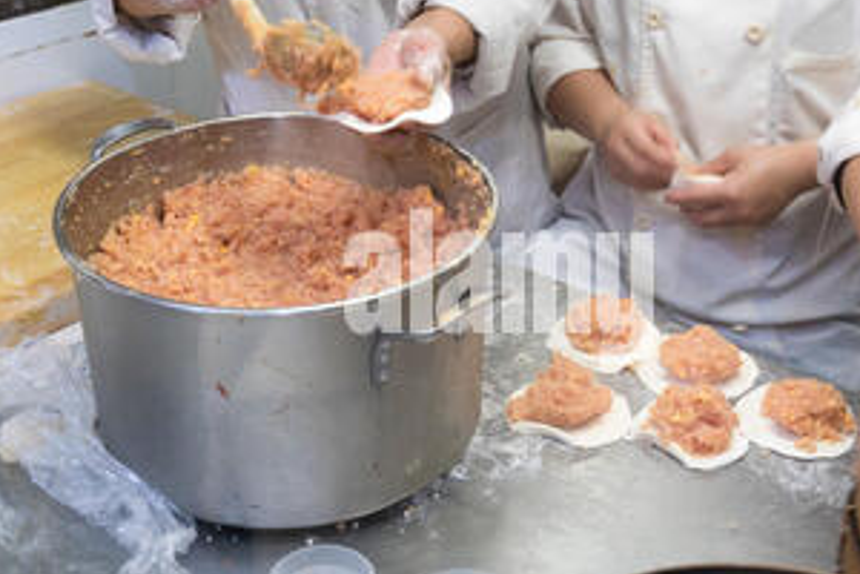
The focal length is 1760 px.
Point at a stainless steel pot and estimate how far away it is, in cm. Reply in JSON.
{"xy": [273, 368], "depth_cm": 128.2}
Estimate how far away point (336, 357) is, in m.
1.291
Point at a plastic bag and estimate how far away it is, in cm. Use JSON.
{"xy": [78, 463], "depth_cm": 144.6}
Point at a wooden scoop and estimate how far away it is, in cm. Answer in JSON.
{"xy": [290, 44], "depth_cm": 152.1}
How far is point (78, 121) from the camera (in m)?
2.206
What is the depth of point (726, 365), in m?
1.592
